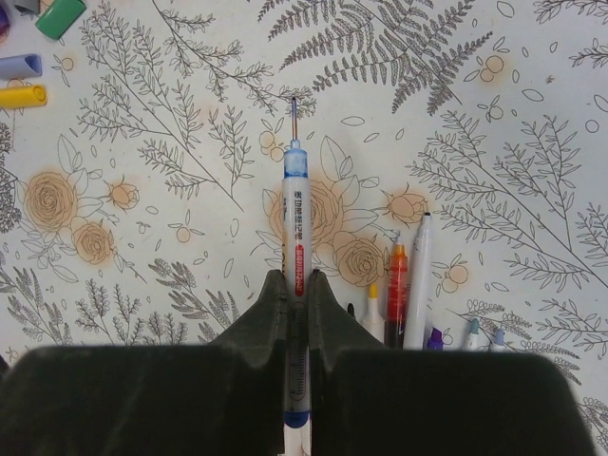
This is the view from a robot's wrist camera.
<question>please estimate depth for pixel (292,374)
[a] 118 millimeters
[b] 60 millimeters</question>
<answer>a</answer>
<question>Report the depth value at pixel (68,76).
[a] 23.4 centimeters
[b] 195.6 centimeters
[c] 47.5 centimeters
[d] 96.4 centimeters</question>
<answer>a</answer>
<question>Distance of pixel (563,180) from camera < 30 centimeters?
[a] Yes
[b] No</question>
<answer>a</answer>
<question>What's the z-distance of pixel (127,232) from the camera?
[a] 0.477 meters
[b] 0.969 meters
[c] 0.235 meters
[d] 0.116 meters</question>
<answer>c</answer>
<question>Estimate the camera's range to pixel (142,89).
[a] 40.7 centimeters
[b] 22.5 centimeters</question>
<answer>b</answer>
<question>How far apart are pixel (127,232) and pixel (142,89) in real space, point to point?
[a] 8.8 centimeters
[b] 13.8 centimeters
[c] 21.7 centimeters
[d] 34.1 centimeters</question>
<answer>a</answer>
